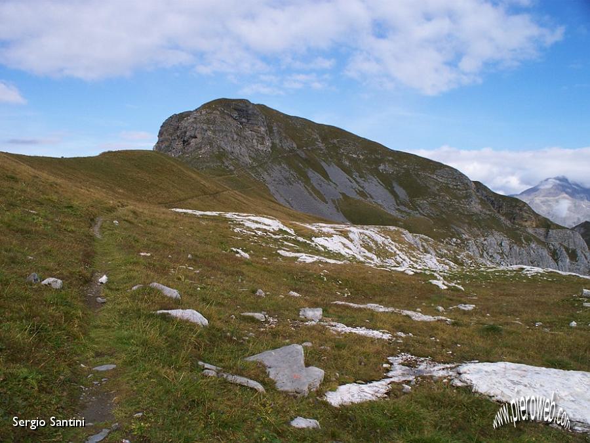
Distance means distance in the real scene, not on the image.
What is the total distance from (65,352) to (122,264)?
328 inches

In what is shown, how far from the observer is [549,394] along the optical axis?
26.4 ft

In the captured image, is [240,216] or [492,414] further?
[240,216]

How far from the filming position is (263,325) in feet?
39.6

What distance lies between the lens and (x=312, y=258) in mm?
32594

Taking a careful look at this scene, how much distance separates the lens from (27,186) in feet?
84.4

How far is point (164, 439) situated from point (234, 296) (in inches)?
387

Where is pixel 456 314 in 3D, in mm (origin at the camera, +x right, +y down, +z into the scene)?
(10699, 6163, 20891)

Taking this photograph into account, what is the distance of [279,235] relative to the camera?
149 feet

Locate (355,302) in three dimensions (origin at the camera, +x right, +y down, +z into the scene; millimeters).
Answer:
(4027, 5398, 20953)

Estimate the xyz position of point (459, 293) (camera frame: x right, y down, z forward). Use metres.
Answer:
(15.07, 6.62, 28.95)

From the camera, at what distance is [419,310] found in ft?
67.6

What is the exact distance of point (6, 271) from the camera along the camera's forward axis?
980 centimetres

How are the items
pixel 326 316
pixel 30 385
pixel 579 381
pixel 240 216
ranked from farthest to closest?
pixel 240 216 > pixel 326 316 > pixel 579 381 > pixel 30 385

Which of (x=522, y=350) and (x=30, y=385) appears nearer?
(x=30, y=385)

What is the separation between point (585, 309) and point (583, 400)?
20.0 m

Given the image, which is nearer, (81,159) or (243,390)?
(243,390)

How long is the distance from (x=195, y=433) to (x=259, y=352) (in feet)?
13.3

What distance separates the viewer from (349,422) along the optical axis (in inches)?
268

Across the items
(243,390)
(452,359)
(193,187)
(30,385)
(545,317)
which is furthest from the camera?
(193,187)

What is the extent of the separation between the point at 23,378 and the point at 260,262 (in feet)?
67.0

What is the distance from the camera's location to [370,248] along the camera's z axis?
192 ft

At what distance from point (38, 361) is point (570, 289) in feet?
147
